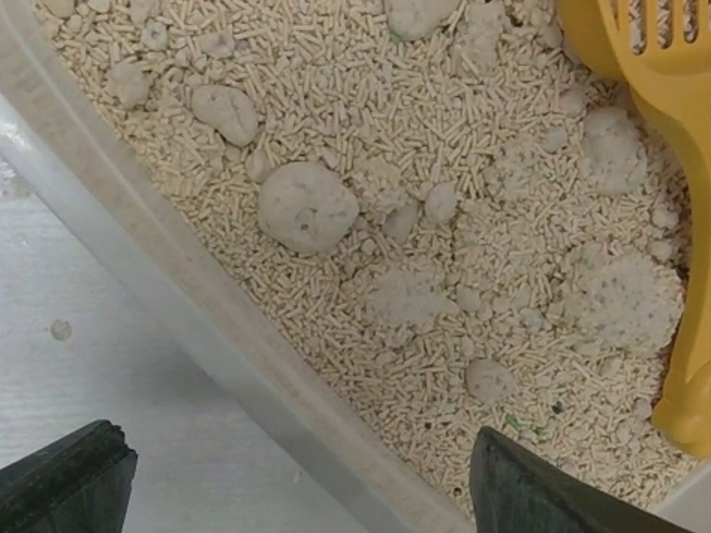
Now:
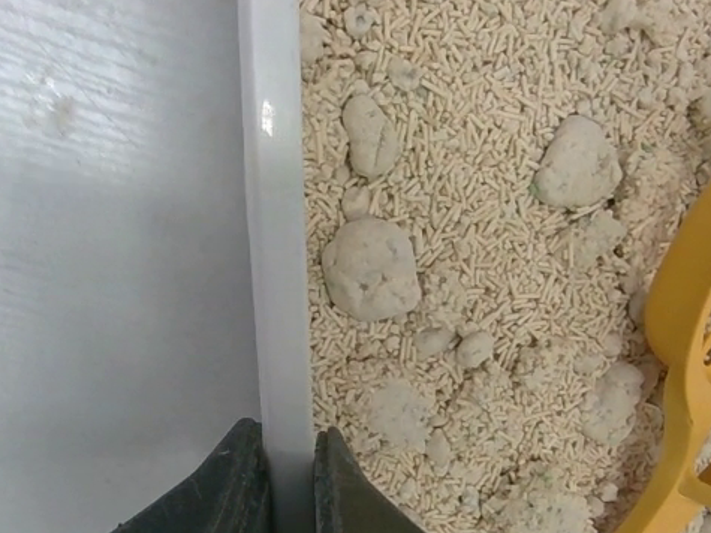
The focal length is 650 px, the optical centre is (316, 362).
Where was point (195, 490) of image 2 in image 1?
on the gripper
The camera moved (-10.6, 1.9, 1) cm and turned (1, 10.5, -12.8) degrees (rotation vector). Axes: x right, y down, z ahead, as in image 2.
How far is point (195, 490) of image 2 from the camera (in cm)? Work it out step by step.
In image 1: it moves with the camera, so can't triangulate
Depth by eye ≈ 10.0 cm
